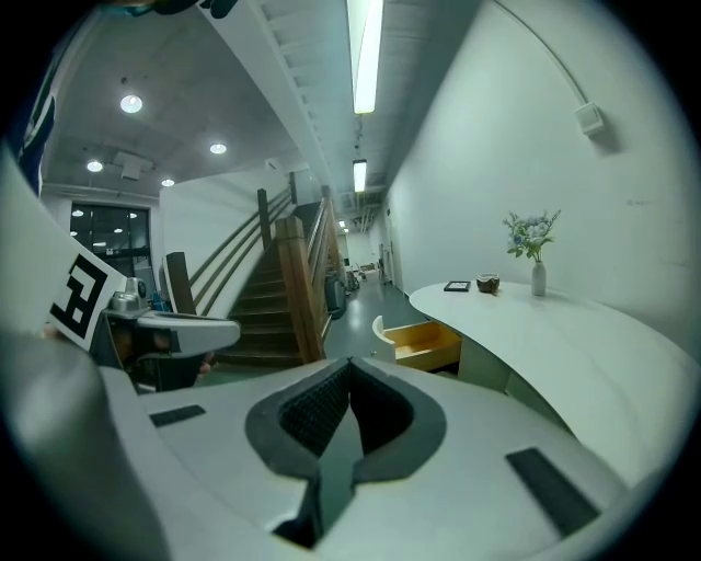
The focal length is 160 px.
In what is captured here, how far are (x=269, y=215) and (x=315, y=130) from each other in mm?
2173

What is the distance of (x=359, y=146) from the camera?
211.6cm

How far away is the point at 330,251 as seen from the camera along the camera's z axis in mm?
3110

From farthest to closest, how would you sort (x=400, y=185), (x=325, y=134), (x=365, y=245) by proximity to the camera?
(x=365, y=245) > (x=400, y=185) > (x=325, y=134)

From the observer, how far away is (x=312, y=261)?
1623 millimetres

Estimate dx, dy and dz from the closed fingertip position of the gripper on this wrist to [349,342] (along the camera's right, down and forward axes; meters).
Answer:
(0.008, 0.669, 1.692)

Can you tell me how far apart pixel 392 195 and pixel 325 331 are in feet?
8.83

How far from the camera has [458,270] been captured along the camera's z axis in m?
1.21

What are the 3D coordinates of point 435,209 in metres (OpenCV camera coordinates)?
(0.823, -0.663, 1.421)

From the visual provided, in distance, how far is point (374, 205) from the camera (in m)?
4.29

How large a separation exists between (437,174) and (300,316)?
64.86 inches

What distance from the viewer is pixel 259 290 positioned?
7.583 ft

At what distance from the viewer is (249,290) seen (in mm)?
2306

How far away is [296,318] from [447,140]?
1.77 meters

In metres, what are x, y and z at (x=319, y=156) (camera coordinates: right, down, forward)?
(-0.421, -1.692, 1.957)

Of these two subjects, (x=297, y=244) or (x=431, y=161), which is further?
(x=431, y=161)

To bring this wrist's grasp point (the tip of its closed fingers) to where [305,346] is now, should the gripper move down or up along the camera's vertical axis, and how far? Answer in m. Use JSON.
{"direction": "down", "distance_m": 0.468}

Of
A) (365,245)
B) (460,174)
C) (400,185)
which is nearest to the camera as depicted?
(460,174)

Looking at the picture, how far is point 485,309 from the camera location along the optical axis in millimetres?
455

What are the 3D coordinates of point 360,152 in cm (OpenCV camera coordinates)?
(18.0, -204.8, 230.6)

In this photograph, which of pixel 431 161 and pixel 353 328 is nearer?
pixel 431 161

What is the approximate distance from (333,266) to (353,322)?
124.7 cm

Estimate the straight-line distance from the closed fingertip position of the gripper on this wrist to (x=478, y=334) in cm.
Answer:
41.6

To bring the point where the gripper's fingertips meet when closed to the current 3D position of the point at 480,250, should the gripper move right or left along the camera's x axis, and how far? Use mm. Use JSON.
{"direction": "right", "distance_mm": 853}

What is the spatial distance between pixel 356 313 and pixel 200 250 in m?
2.37

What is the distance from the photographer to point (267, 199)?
3287 mm
